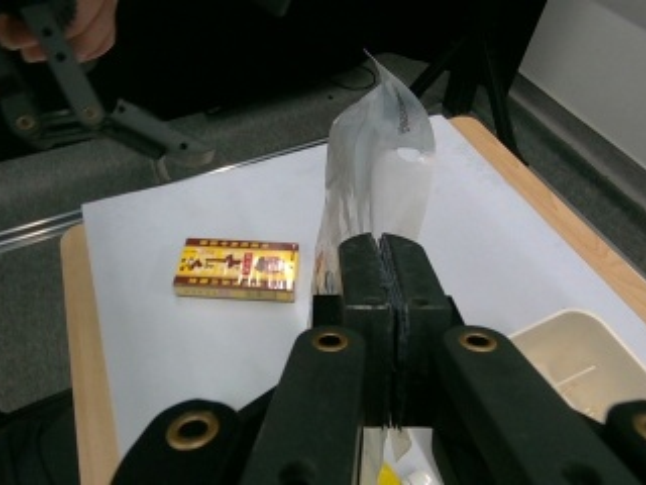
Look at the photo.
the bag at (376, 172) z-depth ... 13.0 cm.
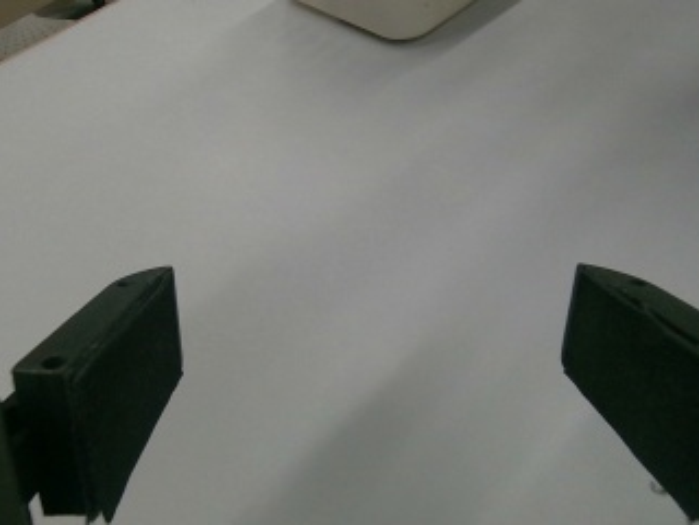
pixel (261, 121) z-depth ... 25.3 cm.
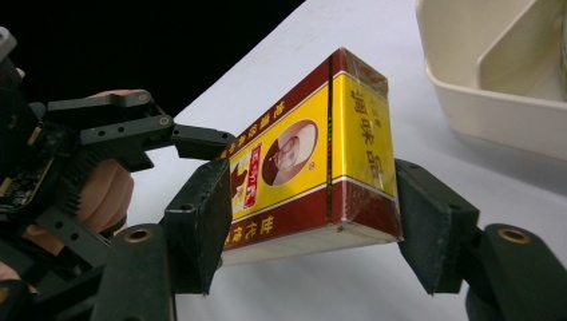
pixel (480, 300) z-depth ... 6.3 cm.
